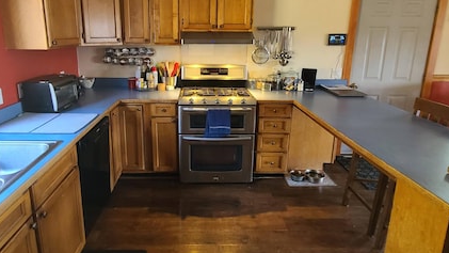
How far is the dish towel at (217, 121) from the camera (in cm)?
271.9
